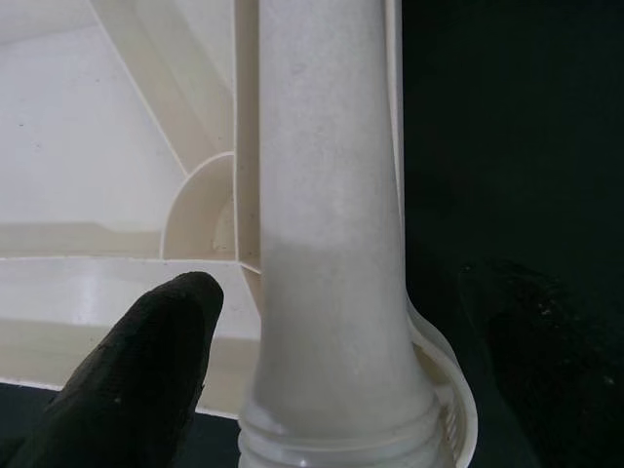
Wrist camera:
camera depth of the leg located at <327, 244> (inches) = 3.5
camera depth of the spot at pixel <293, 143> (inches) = 3.8
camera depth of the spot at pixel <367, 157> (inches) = 3.7
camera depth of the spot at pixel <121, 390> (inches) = 2.4
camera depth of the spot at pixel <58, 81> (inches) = 8.4
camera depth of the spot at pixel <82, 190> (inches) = 8.5
